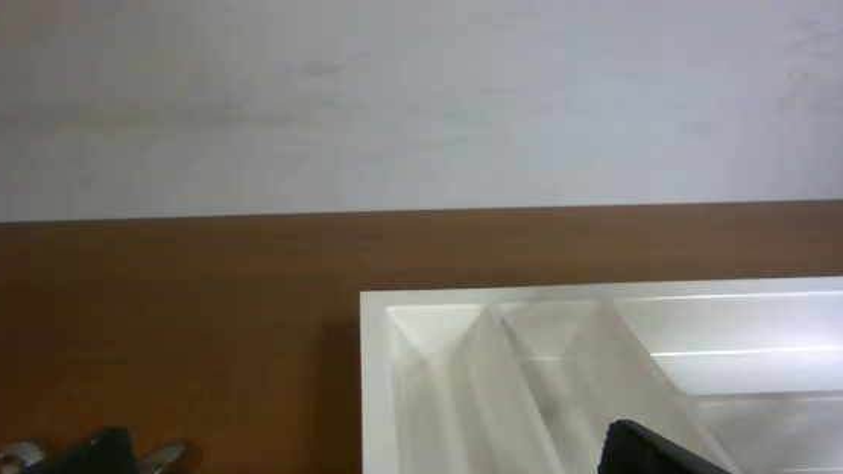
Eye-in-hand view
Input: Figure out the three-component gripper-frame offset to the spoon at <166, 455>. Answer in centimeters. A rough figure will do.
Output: 12 cm left, then 16 cm down, then 15 cm forward.
